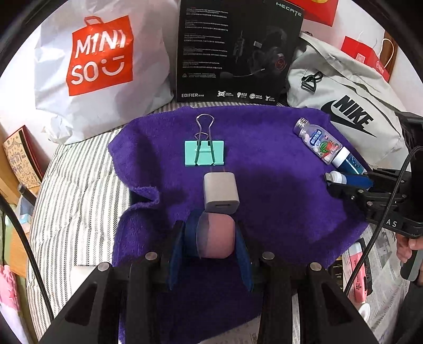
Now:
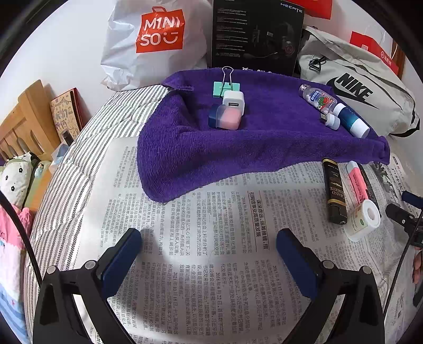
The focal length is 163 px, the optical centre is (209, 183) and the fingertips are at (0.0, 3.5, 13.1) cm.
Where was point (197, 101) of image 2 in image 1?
[164, 184]
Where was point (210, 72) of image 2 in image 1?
[177, 117]
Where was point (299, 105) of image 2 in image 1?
[296, 153]
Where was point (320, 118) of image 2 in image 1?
[324, 177]
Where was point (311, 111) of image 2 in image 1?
[311, 160]
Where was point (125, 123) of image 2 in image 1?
[75, 225]
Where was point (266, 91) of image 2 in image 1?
[253, 134]
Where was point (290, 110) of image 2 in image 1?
[288, 174]
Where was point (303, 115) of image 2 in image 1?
[303, 175]
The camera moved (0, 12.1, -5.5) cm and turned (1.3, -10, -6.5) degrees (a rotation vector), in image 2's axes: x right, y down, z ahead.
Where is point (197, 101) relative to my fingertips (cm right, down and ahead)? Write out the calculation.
In image 1: (164, 184)
Lens distortion: too large to triangulate
Depth ≈ 21.7 cm
Right of the camera ≈ -1.7 cm
Down from the camera ≈ -12.2 cm
Offset = (right, down, depth) - fingertips = (-1.7, -12.2, 21.7) - (0.0, 3.5, 13.1) = (-1.7, -15.7, 8.6) cm
Between the fingers? no
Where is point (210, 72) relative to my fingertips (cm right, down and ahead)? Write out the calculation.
In image 1: (177, 117)
Lens distortion: too large to triangulate
Depth ≈ 24.0 cm
Right of the camera ≈ 0.2 cm
Down from the camera ≈ -19.8 cm
Offset = (right, down, depth) - fingertips = (0.2, -19.8, 24.0) - (0.0, 3.5, 13.1) = (0.2, -23.3, 10.9) cm
Between the fingers? no
